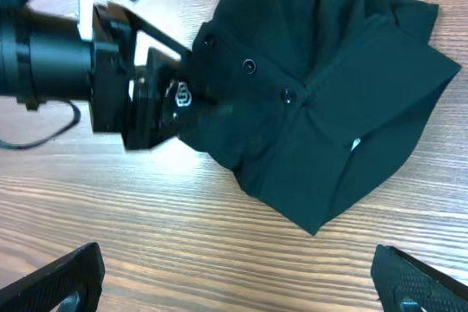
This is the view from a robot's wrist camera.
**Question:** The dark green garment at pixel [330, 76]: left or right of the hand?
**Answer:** Right

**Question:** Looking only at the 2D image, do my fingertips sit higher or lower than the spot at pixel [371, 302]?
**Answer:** Higher

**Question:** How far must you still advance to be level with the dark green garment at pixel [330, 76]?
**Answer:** 19.4 cm

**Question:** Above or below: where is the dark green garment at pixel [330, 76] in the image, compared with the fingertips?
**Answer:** Above

